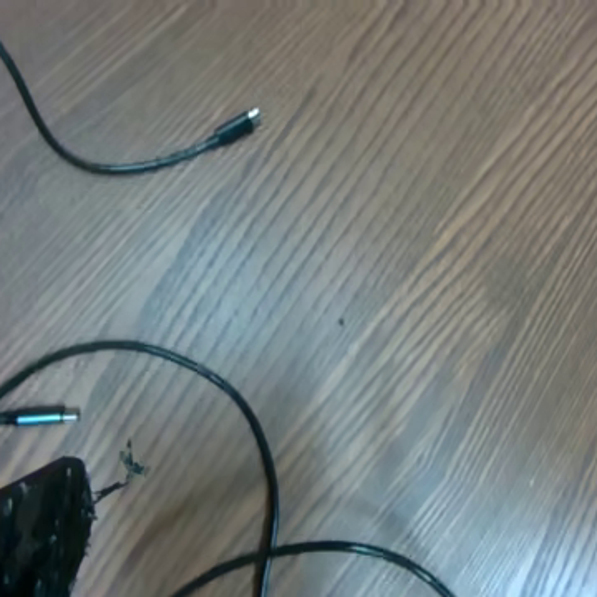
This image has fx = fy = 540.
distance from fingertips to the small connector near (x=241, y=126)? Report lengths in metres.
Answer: 0.277 metres.
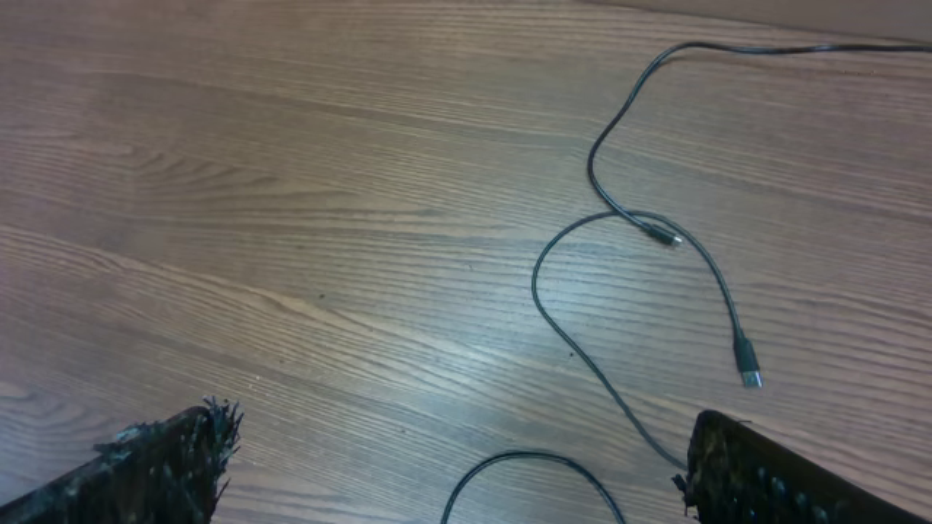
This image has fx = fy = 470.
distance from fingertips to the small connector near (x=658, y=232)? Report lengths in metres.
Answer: 0.391 metres.
